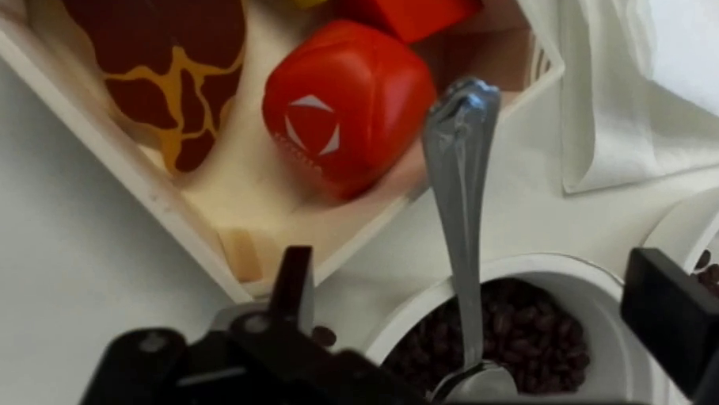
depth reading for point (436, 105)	15.5 cm.
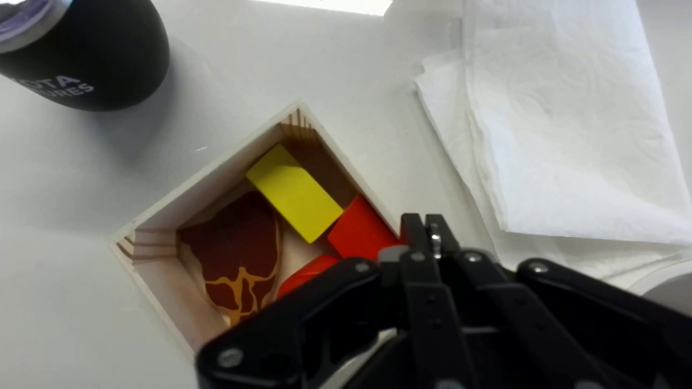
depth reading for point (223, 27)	28.7 cm.
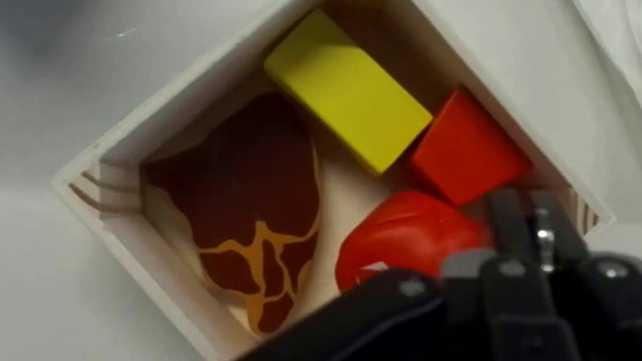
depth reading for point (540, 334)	9.9 cm.
